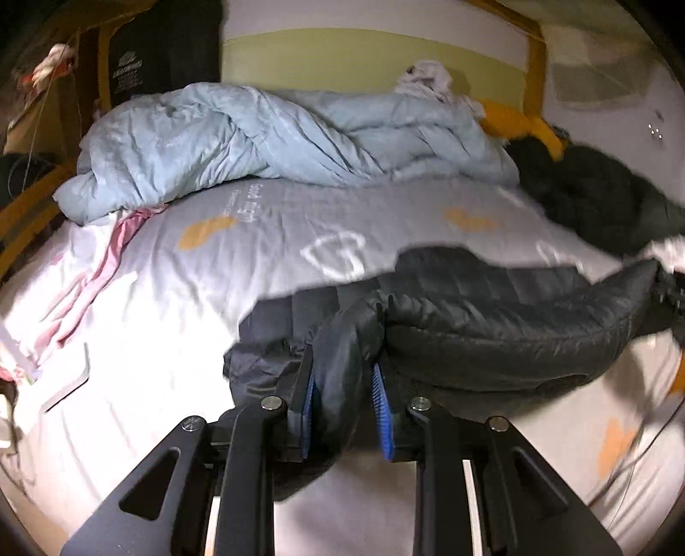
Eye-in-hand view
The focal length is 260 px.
Determine the distance from the spot at pixel (531, 406) to the spot at pixel (200, 99). [cm] Tell me briefly.
Answer:
Somewhere around 94.6 centimeters.
distance camera the spot at pixel (356, 487)
[cm] Tell me briefly.
Answer:
Somewhere near 17.6 centimeters.
At what distance from the camera does the spot at pixel (485, 102) appear in cm? Tell me briefly.
Answer:
Looks like 80.4 centimeters.
